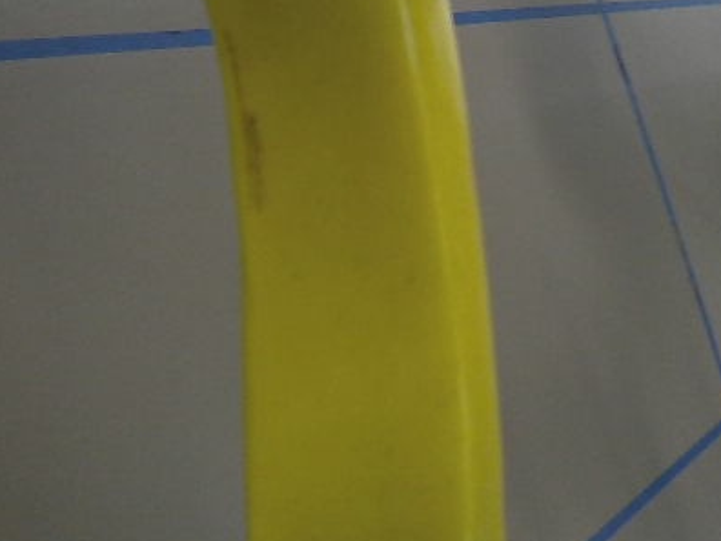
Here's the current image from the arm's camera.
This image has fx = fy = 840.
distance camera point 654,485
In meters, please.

Approximately 0.701 meters.

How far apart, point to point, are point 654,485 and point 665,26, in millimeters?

Approximately 461 millimeters.

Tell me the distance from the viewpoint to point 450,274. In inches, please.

Approximately 4.9 inches.

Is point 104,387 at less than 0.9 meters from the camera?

Yes.

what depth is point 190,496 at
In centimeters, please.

Approximately 42.1 centimeters.

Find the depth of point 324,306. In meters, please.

Approximately 0.126 meters.

